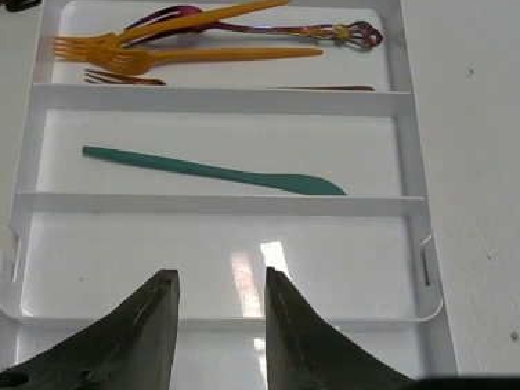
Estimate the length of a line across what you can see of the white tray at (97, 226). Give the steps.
True size ≈ 27.0 cm
Opposite edges: (11, 223), (432, 238)
Size in pixels = √((432 - 11)² + (238 - 223)²) = 421 px
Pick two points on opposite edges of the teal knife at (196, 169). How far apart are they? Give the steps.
True size ≈ 18.4 cm
Opposite edges: (83, 154), (342, 189)
Size in pixels = √((342 - 83)² + (189 - 154)²) = 261 px
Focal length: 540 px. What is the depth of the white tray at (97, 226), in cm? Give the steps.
Distance = focal length × true size / size in pixels = 540 × 27.0 / 421 = 34.6 cm
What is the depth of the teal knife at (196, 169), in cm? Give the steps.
Distance = focal length × true size / size in pixels = 540 × 18.4 / 261 = 38.1 cm
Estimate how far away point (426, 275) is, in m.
0.350
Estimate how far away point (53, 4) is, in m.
0.411
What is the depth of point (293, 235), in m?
0.370
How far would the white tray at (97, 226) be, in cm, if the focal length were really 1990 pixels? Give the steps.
Distance = focal length × true size / size in pixels = 1990 × 27.0 / 421 = 127.6 cm
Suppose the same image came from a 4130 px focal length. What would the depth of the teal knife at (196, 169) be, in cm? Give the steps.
Distance = focal length × true size / size in pixels = 4130 × 18.4 / 261 = 291.2 cm
